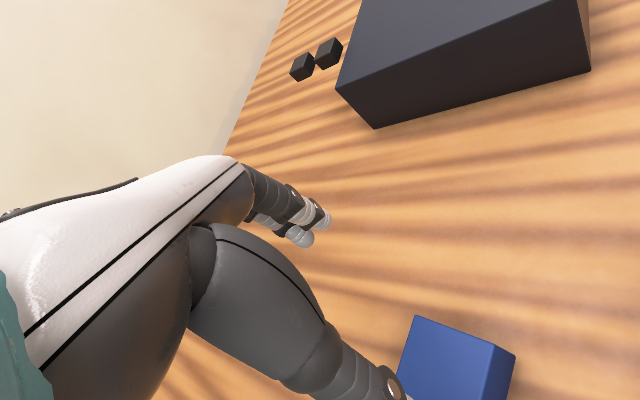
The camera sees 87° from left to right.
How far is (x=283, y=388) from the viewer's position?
0.372m

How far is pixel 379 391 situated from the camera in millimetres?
108

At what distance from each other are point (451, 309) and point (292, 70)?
1.200 feet

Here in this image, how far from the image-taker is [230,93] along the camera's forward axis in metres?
0.889

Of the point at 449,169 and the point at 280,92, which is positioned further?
the point at 280,92

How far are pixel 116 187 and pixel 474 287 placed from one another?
283mm

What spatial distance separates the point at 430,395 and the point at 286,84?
2.161 feet

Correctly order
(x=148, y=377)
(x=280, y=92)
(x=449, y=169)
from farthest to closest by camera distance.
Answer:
(x=280, y=92) → (x=449, y=169) → (x=148, y=377)

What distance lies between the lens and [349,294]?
37.1 cm

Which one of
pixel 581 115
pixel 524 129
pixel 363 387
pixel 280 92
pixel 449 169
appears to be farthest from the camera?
pixel 280 92

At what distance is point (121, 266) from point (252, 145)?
673mm

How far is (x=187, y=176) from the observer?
0.098m

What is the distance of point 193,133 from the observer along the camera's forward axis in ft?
2.647

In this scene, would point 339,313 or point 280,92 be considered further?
point 280,92

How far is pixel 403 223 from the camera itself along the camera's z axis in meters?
0.366

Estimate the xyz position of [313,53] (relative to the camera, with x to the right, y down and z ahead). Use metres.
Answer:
(-0.014, -0.314, 0.719)

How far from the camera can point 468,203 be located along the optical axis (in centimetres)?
32.6

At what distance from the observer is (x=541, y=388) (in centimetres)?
22.9

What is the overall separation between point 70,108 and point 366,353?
2.243 ft

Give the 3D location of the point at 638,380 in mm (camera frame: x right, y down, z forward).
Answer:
(192, 109, 202)

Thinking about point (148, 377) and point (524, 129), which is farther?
point (524, 129)

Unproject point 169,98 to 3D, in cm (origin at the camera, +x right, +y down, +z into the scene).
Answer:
(-34.6, -23.4, 77.2)

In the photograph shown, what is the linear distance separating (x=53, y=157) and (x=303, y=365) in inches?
28.25
